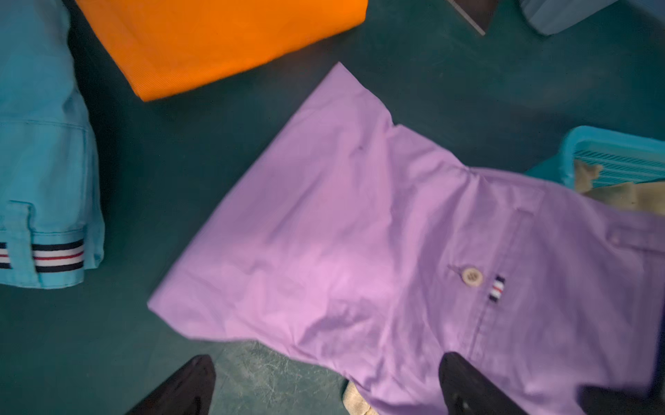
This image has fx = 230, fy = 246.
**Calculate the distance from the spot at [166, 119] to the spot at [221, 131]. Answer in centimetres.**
distance from the spot at [166, 119] to the spot at [221, 131] is roughly 4.7cm

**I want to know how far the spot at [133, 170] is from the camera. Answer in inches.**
The depth of the spot at [133, 170] is 8.0in.

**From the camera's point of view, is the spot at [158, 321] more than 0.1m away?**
Yep.

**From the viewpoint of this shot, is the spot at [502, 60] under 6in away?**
Nope.

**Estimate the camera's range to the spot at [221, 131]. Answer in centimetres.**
The spot at [221, 131] appears at a camera distance of 22.3cm.

